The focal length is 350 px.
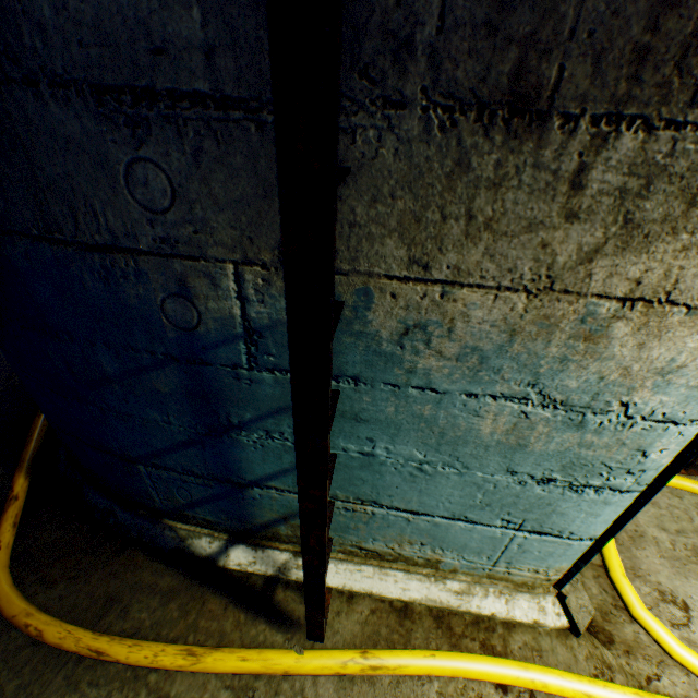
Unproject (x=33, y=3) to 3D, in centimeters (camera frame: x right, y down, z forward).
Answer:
(-56, -62, 62)

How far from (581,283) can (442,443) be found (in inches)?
24.2

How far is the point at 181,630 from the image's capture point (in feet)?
5.04

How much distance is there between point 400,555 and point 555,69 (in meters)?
1.74

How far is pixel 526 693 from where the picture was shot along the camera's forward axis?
4.69 feet

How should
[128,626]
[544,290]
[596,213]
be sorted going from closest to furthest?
[596,213], [544,290], [128,626]

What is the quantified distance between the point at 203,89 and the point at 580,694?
232 cm

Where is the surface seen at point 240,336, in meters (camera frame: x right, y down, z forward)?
(-0.31, -0.04, 0.99)

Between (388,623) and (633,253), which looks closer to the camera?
(633,253)

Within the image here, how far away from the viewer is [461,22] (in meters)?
0.56

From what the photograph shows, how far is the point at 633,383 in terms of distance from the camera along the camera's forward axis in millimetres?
900

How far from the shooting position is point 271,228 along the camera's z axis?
2.62 ft

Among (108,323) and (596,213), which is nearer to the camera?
(596,213)

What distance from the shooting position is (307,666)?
4.64ft

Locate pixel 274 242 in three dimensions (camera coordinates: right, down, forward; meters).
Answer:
(-0.17, -0.25, 0.82)

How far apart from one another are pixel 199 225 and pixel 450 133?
1.89 ft

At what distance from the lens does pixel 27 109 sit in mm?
733

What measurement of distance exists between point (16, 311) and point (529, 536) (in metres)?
2.00

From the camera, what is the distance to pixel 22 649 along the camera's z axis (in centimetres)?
146

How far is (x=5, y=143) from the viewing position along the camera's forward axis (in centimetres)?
78

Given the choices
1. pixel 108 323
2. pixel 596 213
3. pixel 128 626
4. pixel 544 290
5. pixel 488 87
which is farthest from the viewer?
pixel 128 626

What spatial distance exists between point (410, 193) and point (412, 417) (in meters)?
0.65

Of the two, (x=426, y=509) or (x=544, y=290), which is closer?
(x=544, y=290)
